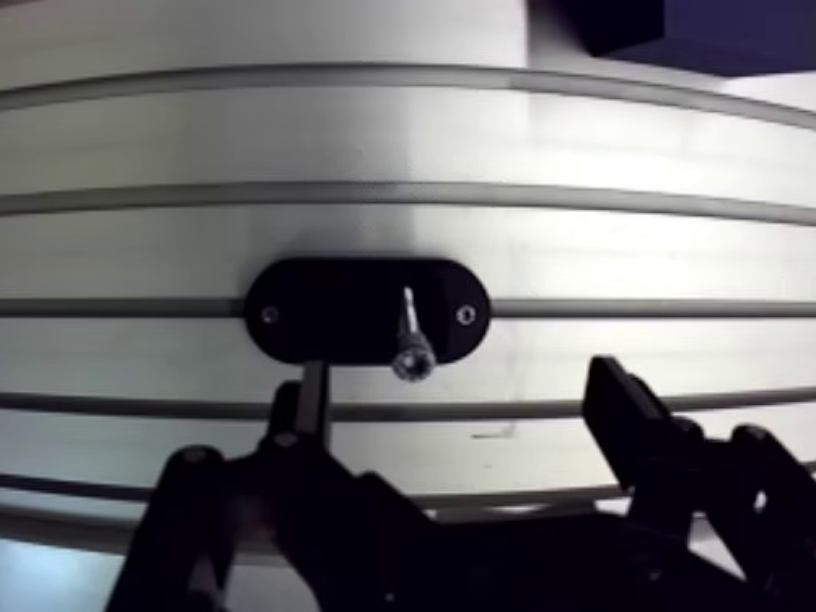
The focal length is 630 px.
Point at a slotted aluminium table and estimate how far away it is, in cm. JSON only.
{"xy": [72, 228], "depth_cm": 26.2}
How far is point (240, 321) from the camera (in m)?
0.273
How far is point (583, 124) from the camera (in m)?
0.248
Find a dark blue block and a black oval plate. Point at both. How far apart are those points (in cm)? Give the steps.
Dark blue block: at (691, 31), depth: about 17.1 cm
Black oval plate: at (357, 310), depth: about 25.7 cm
Gap across the image: about 14.5 cm
Depth gap = 25.7 - 17.1 = 8.6 cm
Distance = sqrt(gap across the image^2 + depth gap^2) = sqrt(14.5^2 + 8.6^2) = 16.9 cm
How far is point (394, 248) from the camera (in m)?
0.264
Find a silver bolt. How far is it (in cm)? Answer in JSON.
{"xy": [409, 337], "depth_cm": 22.6}
